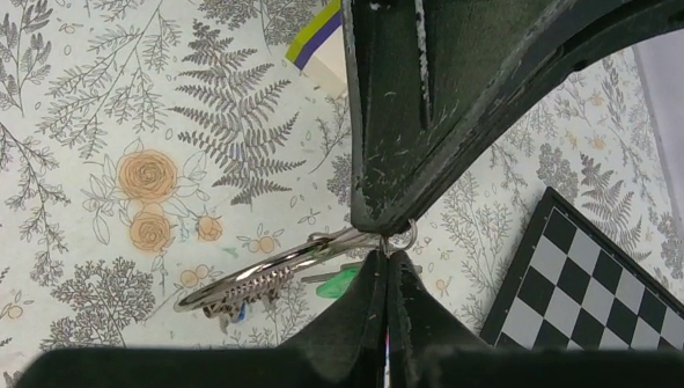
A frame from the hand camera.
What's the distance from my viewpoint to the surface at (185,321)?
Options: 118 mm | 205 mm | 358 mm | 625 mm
358 mm
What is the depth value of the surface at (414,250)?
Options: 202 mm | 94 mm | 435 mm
435 mm
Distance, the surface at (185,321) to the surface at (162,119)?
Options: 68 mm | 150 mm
150 mm
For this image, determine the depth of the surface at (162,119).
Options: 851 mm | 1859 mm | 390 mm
390 mm
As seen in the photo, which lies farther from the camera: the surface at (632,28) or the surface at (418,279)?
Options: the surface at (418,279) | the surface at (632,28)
the surface at (632,28)
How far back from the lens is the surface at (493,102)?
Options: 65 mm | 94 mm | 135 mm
135 mm
